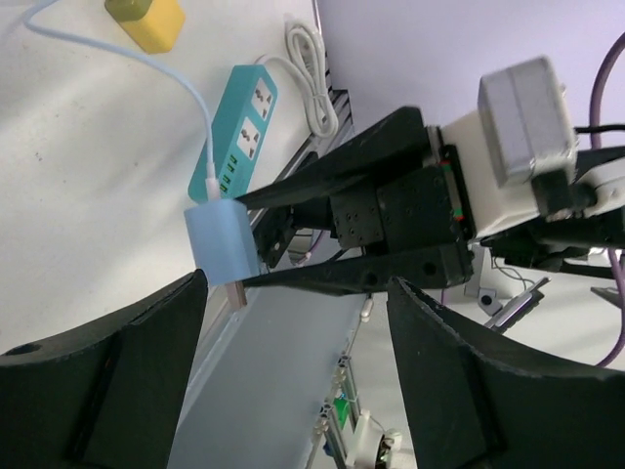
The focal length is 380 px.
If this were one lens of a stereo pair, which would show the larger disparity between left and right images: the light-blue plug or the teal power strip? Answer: the light-blue plug
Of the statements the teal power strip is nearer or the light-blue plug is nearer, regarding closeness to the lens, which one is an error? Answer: the teal power strip is nearer
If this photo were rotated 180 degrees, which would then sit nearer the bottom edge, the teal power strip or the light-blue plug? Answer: the teal power strip
